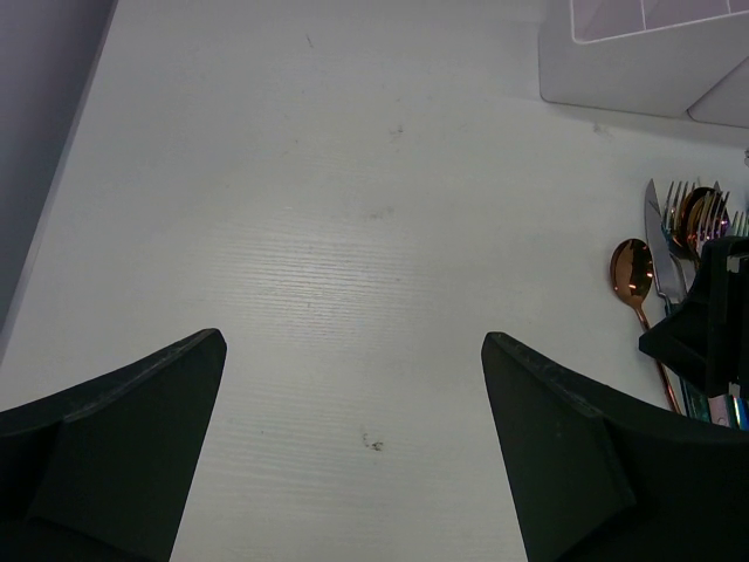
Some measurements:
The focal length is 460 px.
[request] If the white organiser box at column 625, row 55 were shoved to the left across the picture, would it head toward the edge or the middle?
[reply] the middle
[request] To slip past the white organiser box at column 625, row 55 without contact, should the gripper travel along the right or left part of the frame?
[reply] left
